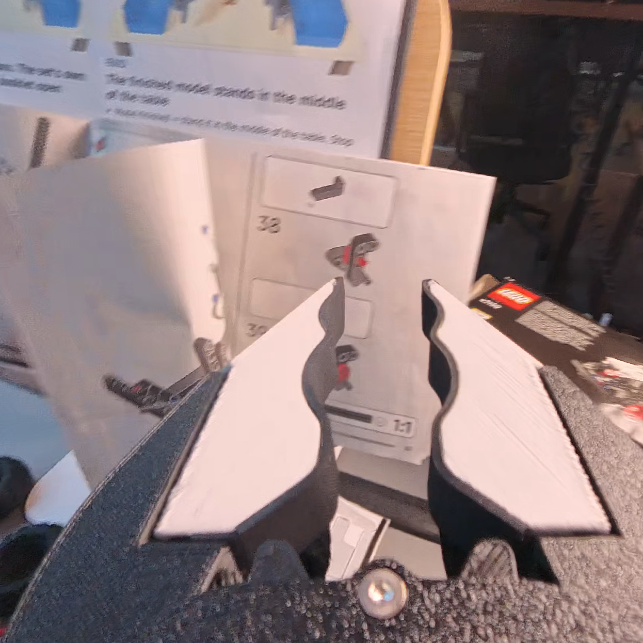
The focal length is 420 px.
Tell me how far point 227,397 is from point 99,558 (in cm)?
3.4

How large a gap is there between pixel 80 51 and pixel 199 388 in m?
0.21

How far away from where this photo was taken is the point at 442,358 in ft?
0.32

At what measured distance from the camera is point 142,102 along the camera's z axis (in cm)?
20.9

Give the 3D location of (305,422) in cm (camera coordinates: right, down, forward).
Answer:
(-0.2, 2.0, 8.2)

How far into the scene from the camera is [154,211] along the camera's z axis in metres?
0.17

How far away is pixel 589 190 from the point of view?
1.52 metres

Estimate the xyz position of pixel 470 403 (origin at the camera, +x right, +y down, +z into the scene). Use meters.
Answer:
(0.031, 0.017, 0.081)

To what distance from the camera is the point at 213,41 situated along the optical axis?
0.19 metres

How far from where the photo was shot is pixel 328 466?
0.07m

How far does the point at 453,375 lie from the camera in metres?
0.09

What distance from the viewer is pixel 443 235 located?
0.16 metres

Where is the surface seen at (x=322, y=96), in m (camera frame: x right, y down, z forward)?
(0.002, -0.092, 0.173)

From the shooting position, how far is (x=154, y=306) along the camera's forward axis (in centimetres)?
18.0
